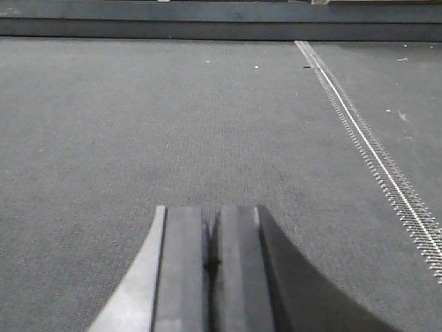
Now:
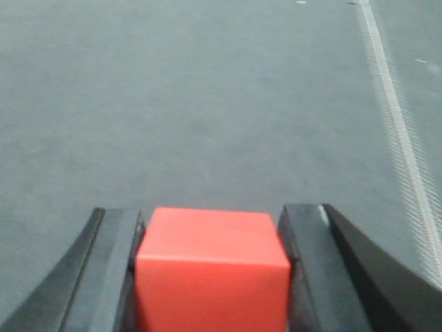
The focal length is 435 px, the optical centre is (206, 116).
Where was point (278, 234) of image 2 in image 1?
on the gripper
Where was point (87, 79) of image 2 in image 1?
[16, 134]
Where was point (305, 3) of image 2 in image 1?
[260, 67]
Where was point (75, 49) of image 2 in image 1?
[5, 108]
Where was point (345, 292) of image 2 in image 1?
on the gripper
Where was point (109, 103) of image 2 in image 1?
[40, 155]
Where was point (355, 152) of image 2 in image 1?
[338, 193]
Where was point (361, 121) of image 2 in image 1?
[338, 163]
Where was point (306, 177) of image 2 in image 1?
[285, 220]
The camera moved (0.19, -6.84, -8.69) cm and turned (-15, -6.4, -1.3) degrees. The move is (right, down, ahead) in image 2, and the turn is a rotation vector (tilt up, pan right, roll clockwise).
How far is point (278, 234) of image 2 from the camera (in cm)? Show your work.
In image 1: it moves with the camera, so can't triangulate
Depth: about 11.4 cm
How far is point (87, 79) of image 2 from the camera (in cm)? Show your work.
In image 1: (16, 134)
Lens distortion: small
Without the rotation = (16, 134) rotated by (15, 6.4, 1.3) degrees = (69, 16)
Shift in y = 16 - 79 = -63 px
Pixels from centre = 16 - 116 = -100 px
Depth = (focal length * move down - pixels from centre * move ahead) / shift = (435 * (-6.84) - (-100) * (-8.69)) / (-63) = (-2975.4 - 869) / (-63) = -3844.4 / (-63) = 61.0 cm
